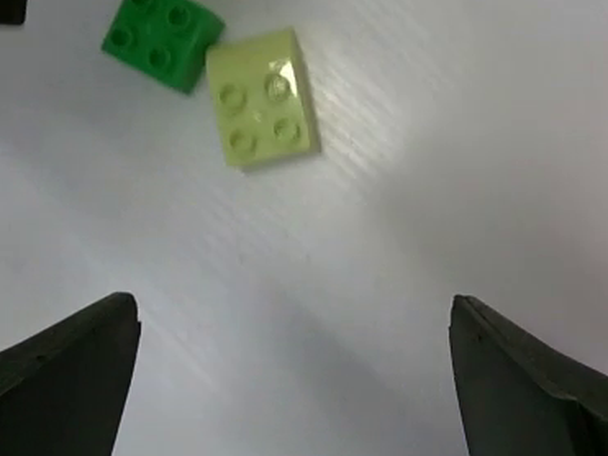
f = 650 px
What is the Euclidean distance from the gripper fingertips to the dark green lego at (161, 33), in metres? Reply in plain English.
The separation between the fingertips and the dark green lego at (161, 33) measures 0.127 m.
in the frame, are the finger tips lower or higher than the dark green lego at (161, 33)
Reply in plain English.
In the frame, the finger tips appear lower than the dark green lego at (161, 33).
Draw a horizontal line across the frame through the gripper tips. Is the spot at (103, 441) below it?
Yes.
